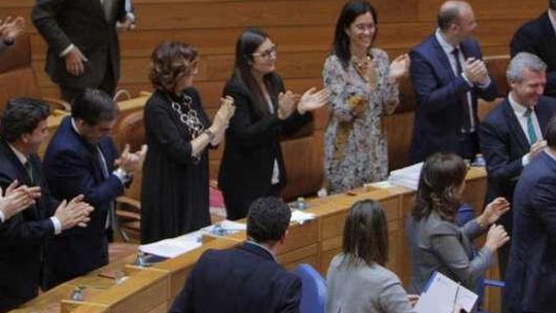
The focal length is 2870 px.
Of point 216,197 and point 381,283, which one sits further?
point 216,197

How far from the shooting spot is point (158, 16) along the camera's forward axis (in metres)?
17.0

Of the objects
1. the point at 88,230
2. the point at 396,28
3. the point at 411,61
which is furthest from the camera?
the point at 396,28

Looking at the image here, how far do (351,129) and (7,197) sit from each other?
340cm

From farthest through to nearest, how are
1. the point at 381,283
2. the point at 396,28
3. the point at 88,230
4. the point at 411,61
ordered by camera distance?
the point at 396,28 → the point at 411,61 → the point at 88,230 → the point at 381,283

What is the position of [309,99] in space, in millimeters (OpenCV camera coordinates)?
(135, -244, 12299)

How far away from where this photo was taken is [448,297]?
988 centimetres

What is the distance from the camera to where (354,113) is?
42.6 ft

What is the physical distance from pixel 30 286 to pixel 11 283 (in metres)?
0.11

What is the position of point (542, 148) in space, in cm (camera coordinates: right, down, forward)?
(112, -3, 1210)

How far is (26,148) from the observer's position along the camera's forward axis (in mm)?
10362

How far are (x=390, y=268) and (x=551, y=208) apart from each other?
211 cm

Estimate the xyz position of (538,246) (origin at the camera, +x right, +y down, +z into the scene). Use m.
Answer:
(0.99, 0.34, 10.90)

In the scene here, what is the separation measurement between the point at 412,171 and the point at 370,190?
234mm

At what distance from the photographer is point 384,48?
17502 mm

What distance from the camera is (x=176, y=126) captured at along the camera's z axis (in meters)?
11.5

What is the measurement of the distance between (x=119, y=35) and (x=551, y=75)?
11.7ft

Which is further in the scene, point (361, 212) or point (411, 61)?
point (411, 61)

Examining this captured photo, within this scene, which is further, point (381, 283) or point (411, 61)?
point (411, 61)

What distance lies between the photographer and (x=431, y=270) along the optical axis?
1065 centimetres

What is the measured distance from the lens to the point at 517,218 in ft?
36.0

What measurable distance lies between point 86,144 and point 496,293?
3.40 meters

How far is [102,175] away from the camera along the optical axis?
11184 mm
